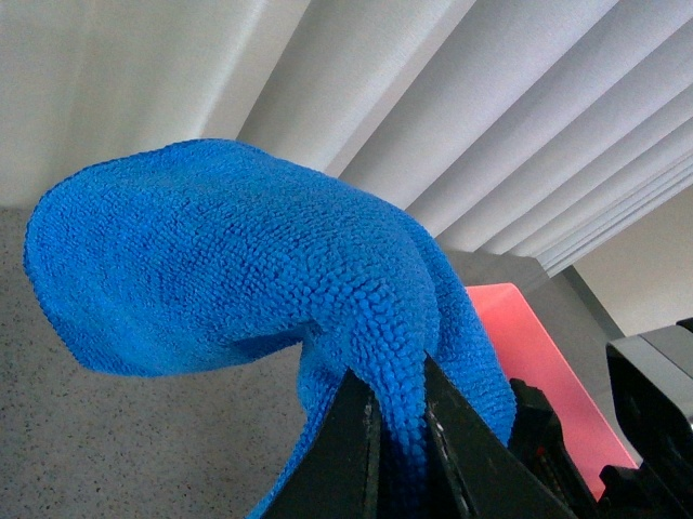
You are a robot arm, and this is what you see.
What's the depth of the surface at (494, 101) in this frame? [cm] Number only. 55.4
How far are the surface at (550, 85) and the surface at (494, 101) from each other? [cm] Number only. 12.0
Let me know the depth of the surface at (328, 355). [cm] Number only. 8.8
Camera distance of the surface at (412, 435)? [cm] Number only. 7.4
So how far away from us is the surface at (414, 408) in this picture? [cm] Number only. 7.5
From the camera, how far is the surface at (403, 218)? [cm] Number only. 12.6
